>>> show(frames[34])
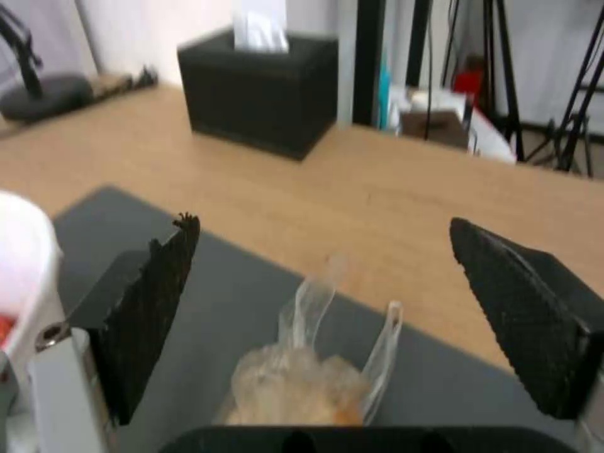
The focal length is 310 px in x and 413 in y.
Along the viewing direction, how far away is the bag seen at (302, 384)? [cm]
roughly 14.9 centimeters
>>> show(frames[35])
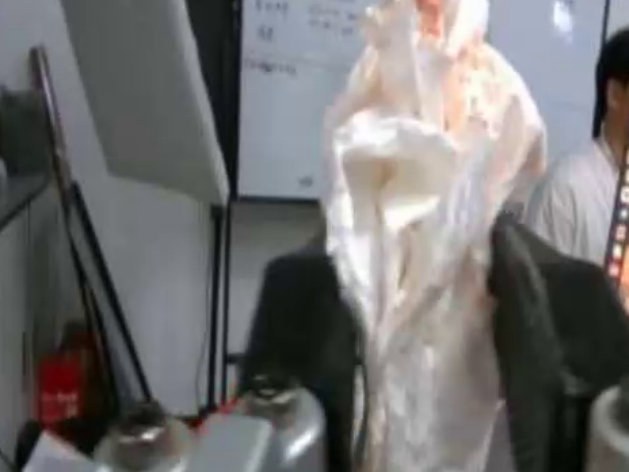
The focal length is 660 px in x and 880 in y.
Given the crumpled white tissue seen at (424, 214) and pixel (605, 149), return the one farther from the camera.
pixel (605, 149)
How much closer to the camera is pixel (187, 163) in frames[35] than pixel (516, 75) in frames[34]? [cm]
61.1 centimeters
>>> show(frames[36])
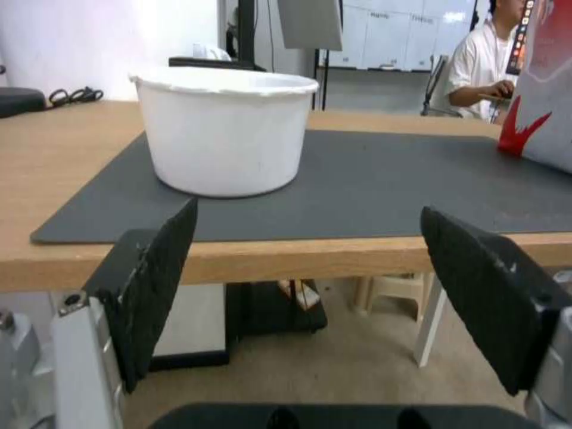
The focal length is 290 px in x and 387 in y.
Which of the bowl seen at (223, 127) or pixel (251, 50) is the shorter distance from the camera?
the bowl seen at (223, 127)
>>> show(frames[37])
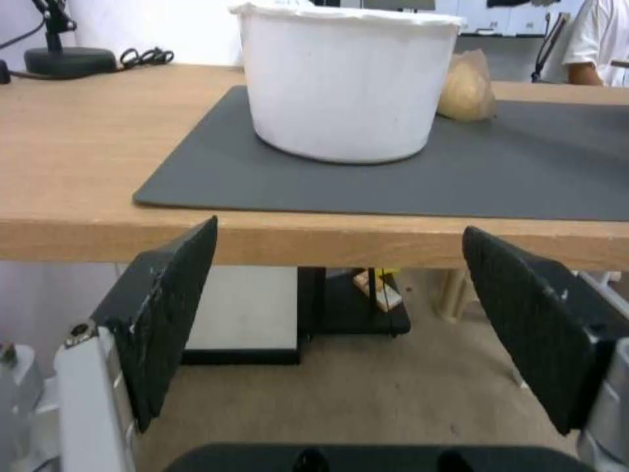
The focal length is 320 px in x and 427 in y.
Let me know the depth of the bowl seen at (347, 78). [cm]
roughly 25.7 centimeters
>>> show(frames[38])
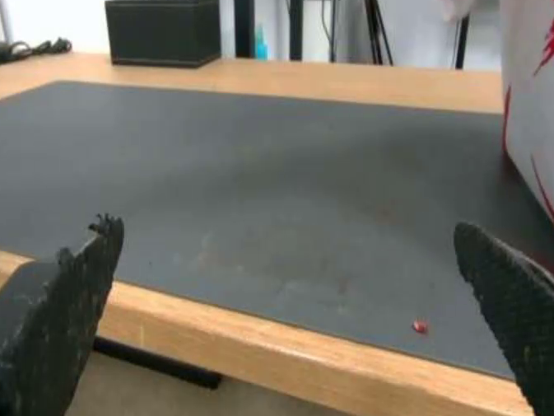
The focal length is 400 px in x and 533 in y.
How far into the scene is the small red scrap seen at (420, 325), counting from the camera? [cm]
roughly 24.2 centimeters
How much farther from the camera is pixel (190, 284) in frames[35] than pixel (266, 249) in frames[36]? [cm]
272.0 centimeters
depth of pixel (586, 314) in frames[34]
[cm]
roughly 7.2 centimeters
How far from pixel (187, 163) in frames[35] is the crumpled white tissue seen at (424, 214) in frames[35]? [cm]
roughly 159.9 centimeters
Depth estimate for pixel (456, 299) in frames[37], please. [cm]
roughly 135.2 centimeters
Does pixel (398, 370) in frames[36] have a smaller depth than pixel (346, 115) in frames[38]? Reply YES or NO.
NO
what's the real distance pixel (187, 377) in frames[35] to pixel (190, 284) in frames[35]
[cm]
roughly 32.7 centimeters
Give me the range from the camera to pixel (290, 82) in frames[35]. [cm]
roughly 274.5 centimeters
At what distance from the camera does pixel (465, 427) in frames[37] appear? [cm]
roughly 101.5 centimeters
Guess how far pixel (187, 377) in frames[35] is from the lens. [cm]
roughly 305.5 centimeters
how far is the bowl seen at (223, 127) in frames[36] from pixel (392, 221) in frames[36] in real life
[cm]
roughly 20.2 centimeters
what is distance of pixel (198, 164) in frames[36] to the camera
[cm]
roughly 31.7 centimeters
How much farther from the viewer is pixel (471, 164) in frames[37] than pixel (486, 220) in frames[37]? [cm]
roughly 7.9 centimeters
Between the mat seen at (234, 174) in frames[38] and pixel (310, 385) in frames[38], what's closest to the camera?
pixel (310, 385) in frames[38]
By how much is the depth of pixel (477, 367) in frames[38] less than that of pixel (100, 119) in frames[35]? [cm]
166.9 centimeters
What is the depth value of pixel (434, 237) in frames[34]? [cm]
roughly 30.7 centimeters
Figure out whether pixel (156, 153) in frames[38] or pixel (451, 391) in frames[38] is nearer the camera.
pixel (451, 391) in frames[38]
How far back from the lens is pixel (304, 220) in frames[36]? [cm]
roughly 31.7 centimeters
